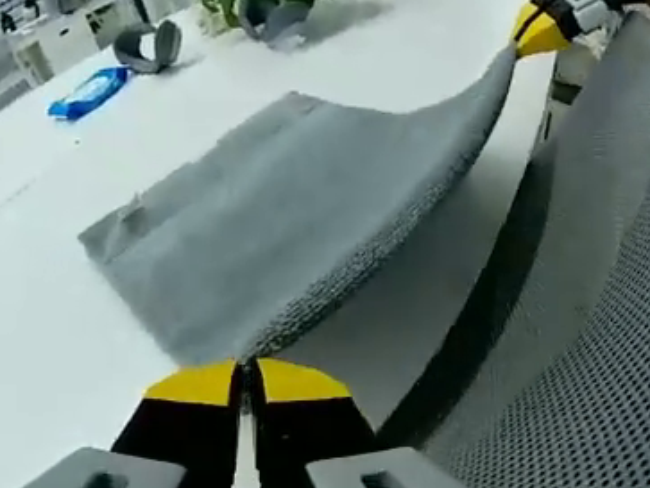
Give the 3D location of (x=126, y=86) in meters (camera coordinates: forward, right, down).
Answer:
(0.644, -0.400, -0.315)

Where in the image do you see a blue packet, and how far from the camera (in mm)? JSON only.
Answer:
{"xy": [90, 92], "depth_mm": 602}

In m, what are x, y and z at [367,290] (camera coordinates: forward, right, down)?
(0.287, 0.033, 0.036)

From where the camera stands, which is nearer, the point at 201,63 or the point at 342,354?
the point at 342,354

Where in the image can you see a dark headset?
[149,47]

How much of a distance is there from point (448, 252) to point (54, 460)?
0.35 m

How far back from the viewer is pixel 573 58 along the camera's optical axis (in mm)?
849

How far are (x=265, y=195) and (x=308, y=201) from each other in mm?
44

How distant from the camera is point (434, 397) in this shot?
225mm

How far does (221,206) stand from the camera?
352 millimetres

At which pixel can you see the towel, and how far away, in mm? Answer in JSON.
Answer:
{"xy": [292, 199], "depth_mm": 344}

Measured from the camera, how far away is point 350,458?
6.5 centimetres

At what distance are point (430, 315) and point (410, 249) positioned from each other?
0.206 ft

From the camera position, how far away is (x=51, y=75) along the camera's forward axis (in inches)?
78.00

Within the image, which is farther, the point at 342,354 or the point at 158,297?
the point at 158,297

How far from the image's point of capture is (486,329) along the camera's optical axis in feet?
0.81

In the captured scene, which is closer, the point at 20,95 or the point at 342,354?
the point at 342,354

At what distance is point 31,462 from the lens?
19.1cm

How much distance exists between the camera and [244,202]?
35.0 centimetres

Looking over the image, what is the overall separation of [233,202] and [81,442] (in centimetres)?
25.5
